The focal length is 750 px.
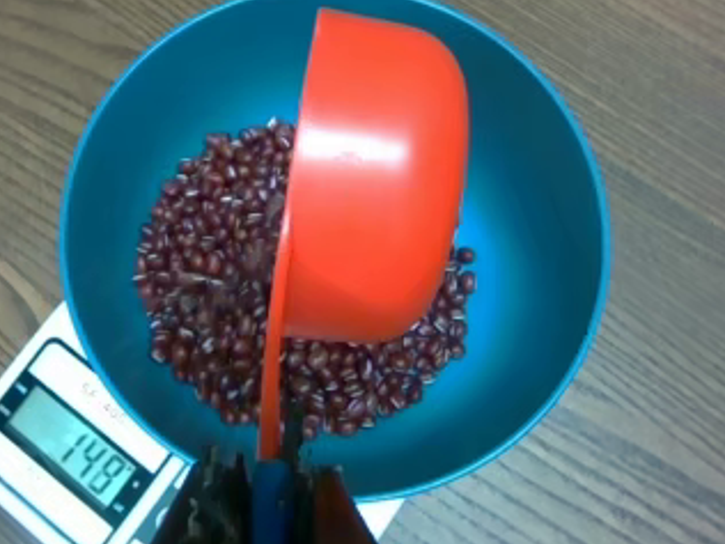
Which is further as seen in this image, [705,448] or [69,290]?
[705,448]

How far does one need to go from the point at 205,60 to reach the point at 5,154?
13.4 centimetres

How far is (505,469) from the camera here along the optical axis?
313 mm

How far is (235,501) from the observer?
7.9 cm

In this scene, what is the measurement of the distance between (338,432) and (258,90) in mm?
132

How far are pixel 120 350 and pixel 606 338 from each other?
0.207 meters

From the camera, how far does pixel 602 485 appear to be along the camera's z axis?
1.033ft

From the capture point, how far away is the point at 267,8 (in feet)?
0.821

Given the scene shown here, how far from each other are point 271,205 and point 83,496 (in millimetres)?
132

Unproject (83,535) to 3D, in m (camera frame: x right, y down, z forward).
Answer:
(-0.104, 0.099, 0.274)

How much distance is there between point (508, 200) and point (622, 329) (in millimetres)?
95

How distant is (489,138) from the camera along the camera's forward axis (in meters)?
0.277

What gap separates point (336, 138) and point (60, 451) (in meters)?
0.211

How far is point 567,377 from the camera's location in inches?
8.58

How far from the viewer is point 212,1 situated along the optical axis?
36.4cm

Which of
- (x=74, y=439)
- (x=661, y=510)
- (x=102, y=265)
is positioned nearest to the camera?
(x=102, y=265)

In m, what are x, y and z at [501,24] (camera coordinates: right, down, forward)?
(0.069, -0.125, 0.375)

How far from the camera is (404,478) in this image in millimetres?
220

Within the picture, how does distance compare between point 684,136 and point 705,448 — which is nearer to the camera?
point 705,448

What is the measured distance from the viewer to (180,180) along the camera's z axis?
0.904 feet

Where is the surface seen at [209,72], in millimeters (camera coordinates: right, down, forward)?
(-55, -72, 263)

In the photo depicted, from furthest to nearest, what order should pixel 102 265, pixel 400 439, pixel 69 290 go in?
pixel 400 439 > pixel 102 265 > pixel 69 290
